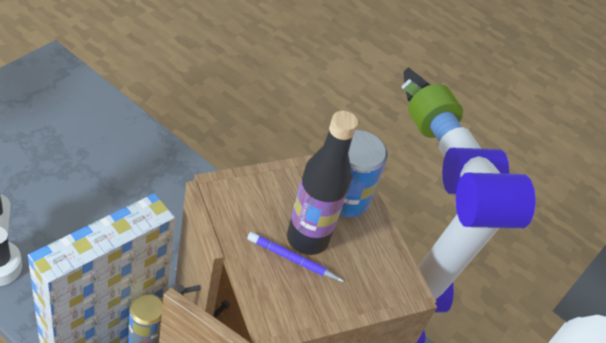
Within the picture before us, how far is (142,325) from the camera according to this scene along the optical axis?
1185 millimetres

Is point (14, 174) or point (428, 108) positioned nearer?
point (428, 108)

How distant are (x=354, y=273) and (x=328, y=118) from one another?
1.658 metres

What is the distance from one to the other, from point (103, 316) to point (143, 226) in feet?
0.582

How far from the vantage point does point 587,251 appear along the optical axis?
252.1 centimetres

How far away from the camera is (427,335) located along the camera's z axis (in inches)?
87.08

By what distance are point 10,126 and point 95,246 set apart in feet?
1.936

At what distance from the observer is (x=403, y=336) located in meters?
1.095

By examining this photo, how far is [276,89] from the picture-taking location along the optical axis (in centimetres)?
274.4

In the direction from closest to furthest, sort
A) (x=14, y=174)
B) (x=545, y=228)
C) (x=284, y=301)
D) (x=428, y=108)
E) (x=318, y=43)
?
(x=284, y=301), (x=428, y=108), (x=14, y=174), (x=545, y=228), (x=318, y=43)

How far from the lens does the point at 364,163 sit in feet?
3.454

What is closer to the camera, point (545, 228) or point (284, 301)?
point (284, 301)

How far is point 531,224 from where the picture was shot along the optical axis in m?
2.551

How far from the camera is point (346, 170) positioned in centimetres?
97.1

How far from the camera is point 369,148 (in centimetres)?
107.3

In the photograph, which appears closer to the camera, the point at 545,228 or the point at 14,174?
the point at 14,174

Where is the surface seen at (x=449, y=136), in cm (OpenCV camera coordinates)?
(22.4, -5.3, 122.5)

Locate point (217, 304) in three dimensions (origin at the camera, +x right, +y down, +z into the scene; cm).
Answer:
(-14.5, 22.5, 135.9)

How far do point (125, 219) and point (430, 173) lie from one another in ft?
5.414

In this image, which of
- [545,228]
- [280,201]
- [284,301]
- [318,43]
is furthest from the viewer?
[318,43]

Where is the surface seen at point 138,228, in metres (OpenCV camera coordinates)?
(-0.226, 0.078, 1.102)

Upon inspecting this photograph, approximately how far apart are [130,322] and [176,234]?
0.276 m

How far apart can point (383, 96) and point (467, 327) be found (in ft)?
3.020
